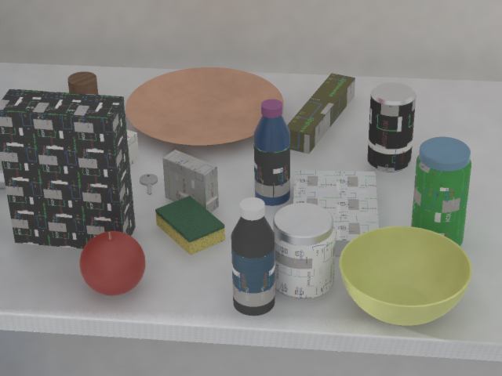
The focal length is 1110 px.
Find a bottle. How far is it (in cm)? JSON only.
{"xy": [252, 260], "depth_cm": 134.6}
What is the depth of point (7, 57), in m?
2.032
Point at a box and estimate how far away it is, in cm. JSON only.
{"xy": [190, 179], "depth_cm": 156.2}
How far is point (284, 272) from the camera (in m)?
1.399
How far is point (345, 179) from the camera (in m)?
1.602
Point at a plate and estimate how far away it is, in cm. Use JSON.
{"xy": [200, 105], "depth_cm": 183.7}
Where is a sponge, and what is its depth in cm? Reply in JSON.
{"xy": [190, 225], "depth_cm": 151.3}
